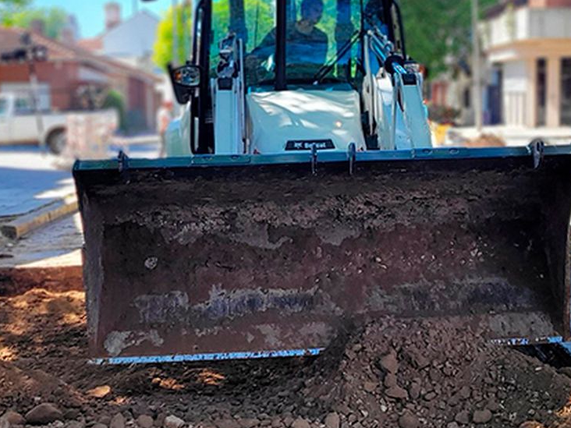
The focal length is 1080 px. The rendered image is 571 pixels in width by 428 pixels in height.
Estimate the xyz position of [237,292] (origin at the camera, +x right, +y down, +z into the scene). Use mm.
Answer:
(-283, 466, 6426)

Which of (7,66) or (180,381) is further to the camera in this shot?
(7,66)

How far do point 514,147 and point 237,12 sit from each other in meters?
4.01

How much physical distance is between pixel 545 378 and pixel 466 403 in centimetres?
45

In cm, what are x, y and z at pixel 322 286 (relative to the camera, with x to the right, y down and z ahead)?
(22, 43, 645)

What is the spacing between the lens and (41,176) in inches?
820

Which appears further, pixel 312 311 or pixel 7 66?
pixel 7 66

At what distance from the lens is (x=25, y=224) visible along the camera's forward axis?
13191 millimetres

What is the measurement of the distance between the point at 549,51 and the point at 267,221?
39.6 metres

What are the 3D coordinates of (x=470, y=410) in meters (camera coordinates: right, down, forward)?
(0.96, 1.02, 5.58)

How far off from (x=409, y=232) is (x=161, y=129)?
91.3 feet

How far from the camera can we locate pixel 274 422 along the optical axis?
540cm

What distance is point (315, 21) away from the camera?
9.45 m

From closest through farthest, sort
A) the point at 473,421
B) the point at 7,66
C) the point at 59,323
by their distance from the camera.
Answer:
the point at 473,421
the point at 59,323
the point at 7,66

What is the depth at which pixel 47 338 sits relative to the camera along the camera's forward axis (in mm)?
7592

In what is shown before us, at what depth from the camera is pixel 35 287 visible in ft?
32.6

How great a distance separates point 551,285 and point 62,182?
561 inches

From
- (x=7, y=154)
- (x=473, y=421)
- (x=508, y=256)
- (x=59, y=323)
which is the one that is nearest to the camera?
(x=473, y=421)

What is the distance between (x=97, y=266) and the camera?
6209 millimetres

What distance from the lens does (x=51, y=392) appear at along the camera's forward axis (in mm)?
5866

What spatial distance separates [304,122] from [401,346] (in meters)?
2.72

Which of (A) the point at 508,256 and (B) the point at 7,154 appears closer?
(A) the point at 508,256

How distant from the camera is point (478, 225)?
655cm
